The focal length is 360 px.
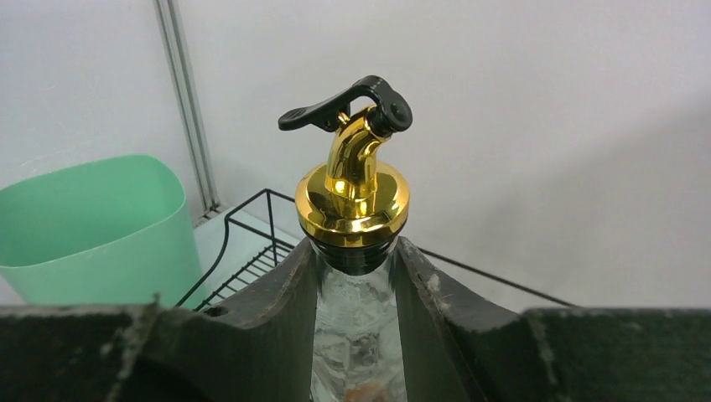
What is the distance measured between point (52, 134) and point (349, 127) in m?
0.713

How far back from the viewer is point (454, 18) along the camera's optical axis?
1.386 ft

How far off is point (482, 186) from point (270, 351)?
481 millimetres

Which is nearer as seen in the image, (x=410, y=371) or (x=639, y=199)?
(x=410, y=371)

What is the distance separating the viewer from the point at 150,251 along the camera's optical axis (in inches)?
17.19

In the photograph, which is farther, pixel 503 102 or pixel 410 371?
pixel 503 102

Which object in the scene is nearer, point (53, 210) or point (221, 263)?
point (53, 210)

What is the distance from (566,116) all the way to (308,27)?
14.69 inches

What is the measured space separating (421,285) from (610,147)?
415 millimetres

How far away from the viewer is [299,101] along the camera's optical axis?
0.609m

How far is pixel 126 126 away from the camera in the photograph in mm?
684

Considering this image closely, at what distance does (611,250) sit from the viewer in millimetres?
450

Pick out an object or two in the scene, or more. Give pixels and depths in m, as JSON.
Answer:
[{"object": "gold pourer", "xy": [353, 188], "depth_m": 0.105}]

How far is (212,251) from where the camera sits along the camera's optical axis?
0.753m

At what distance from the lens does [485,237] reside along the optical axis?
54.1 centimetres

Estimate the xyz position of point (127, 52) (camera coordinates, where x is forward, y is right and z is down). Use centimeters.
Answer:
(63.9, -41.3, -26.9)

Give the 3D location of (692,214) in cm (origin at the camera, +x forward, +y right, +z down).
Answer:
(38.8, 36.2, 1.3)

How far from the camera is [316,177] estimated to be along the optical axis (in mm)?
113
